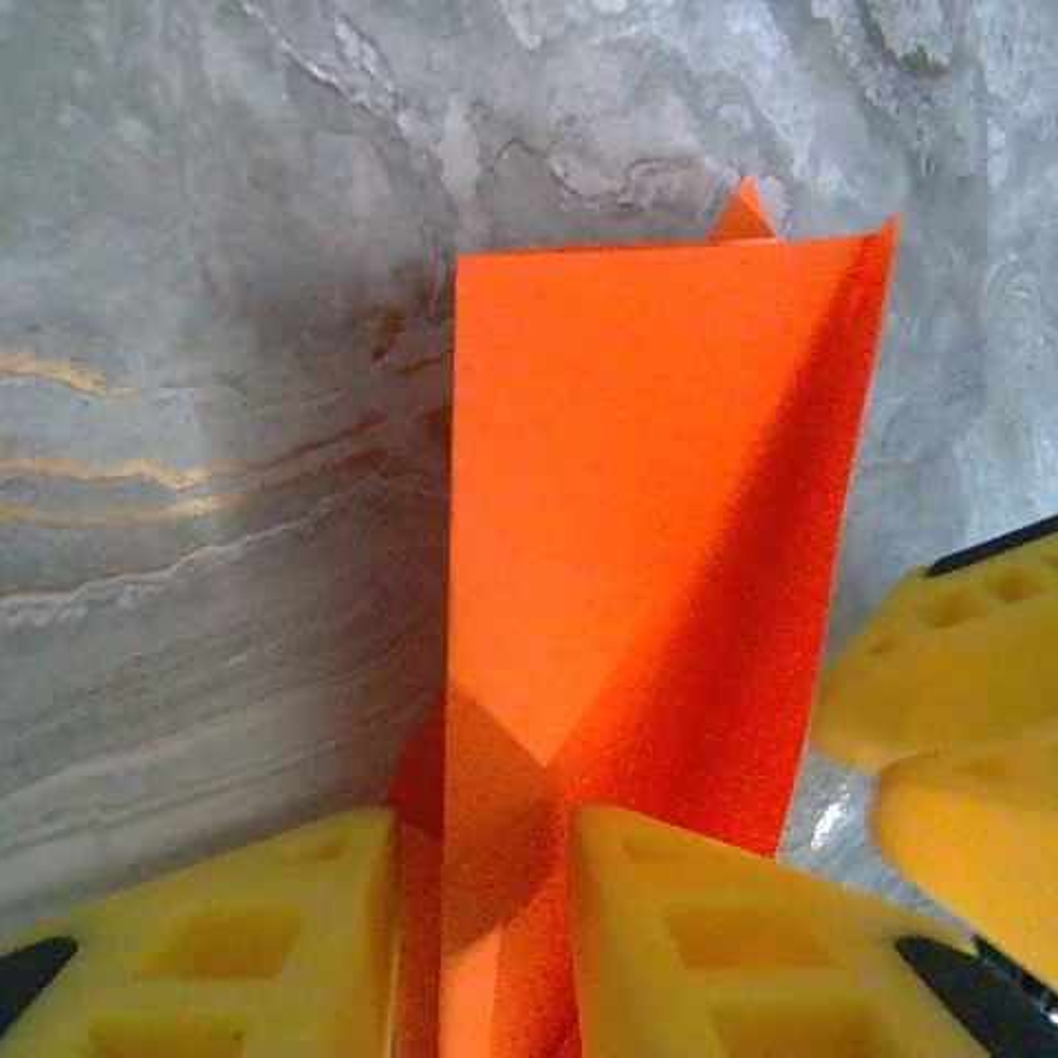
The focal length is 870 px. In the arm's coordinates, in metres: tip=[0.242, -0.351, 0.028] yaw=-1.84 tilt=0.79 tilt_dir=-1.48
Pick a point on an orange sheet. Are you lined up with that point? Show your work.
Orange sheet: pixel (662, 397)
Where the gripper would land if lowered vertically: (468, 847)
Gap right in the picture ~ 0.034 m
Gap up in the picture ~ 0.048 m
Picture right, in the arm's axes = (cos(yaw), sin(yaw)) = (cos(-1.84), sin(-1.84)) = (-0.266, -0.964)
Picture up, in the arm's axes = (-sin(yaw), cos(yaw)) = (0.964, -0.266)
Move = gap right * picture right + gap up * picture up = 0.034 * (-0.266, -0.964) + 0.048 * (0.964, -0.266) = (0.037, -0.046) m
Goal = tip + move = (0.242, -0.351) + (0.037, -0.046) = (0.279, -0.397) m
Distance to move = sqrt(0.037**2 + (-0.046)**2) = 0.059 m
Lined up (within 0.02 m)? 0.059 >= 0.02, so no
